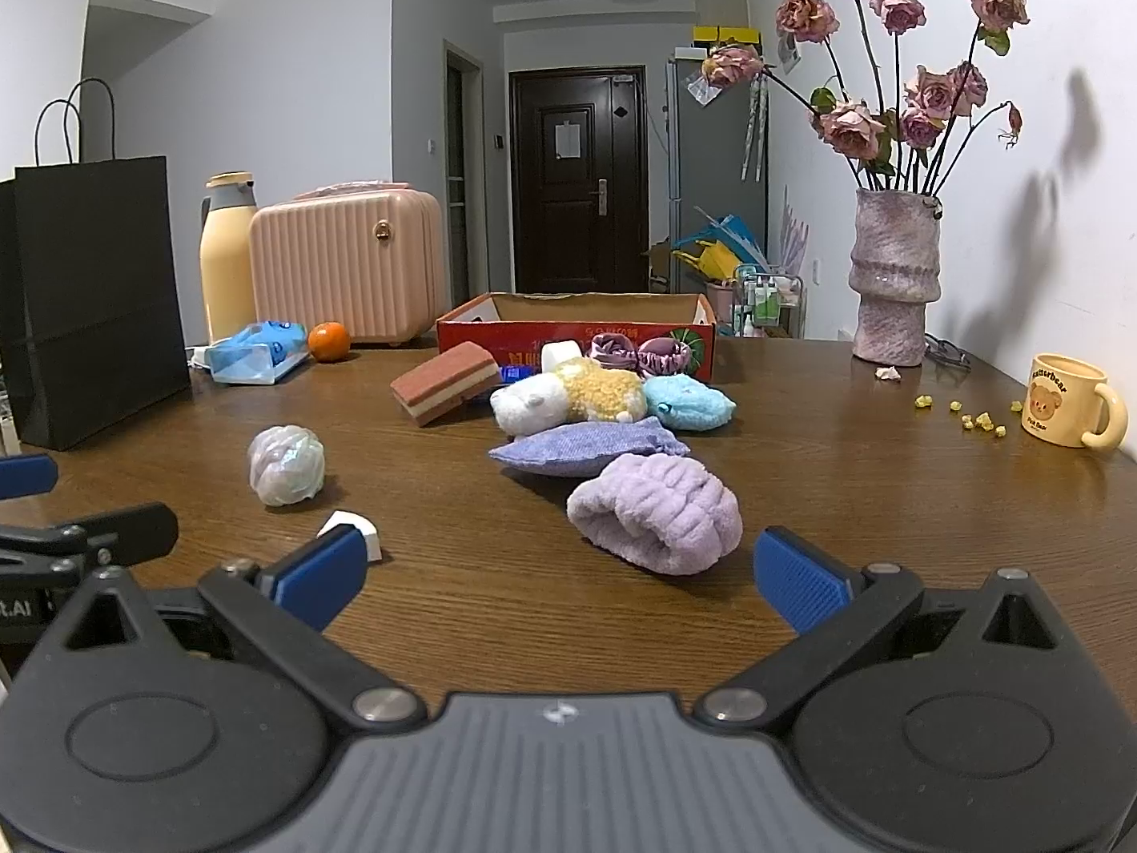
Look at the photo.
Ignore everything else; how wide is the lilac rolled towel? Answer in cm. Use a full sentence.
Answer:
From the image, the width of the lilac rolled towel is estimated at 9.1 cm.
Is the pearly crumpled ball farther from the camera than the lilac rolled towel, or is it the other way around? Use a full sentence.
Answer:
As for the pearly crumpled ball and the lilac rolled towel, the farther away is the pearly crumpled ball.
